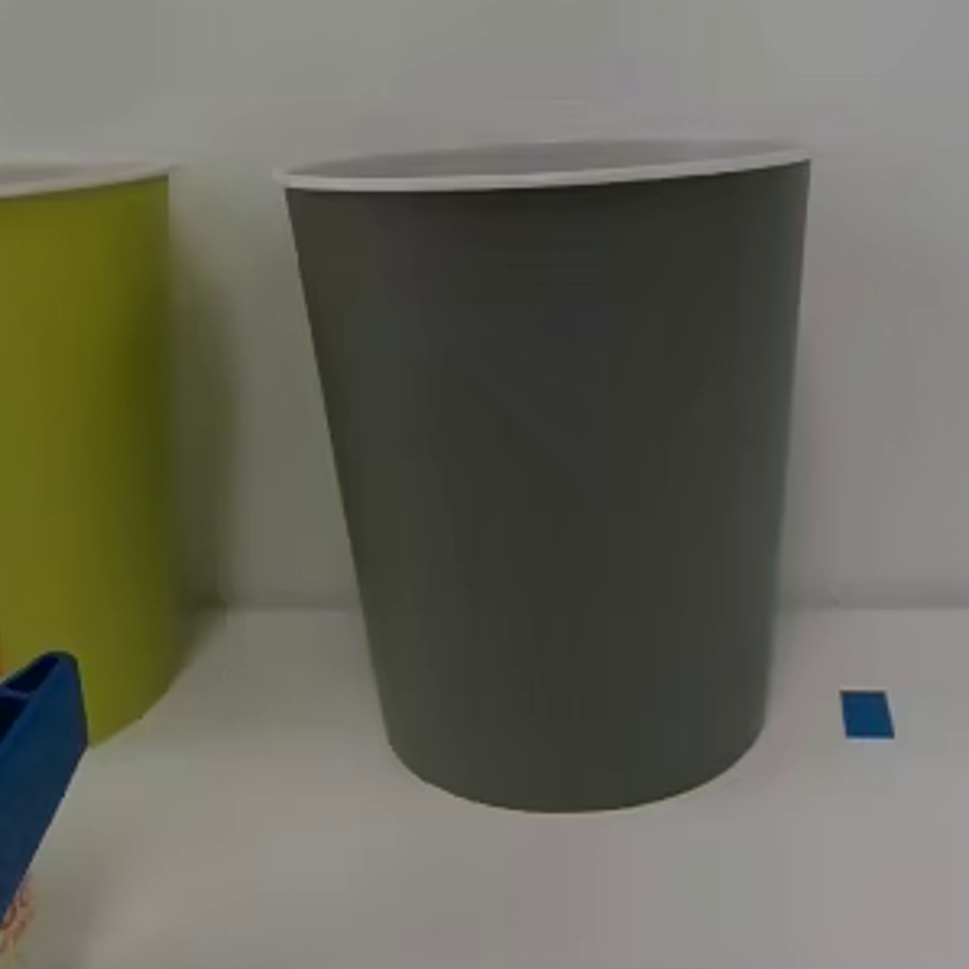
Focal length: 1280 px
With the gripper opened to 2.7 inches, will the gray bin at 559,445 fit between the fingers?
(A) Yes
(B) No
B
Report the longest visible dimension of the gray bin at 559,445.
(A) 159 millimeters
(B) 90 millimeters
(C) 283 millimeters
C
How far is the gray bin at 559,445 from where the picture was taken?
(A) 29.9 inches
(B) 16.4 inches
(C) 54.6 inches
B
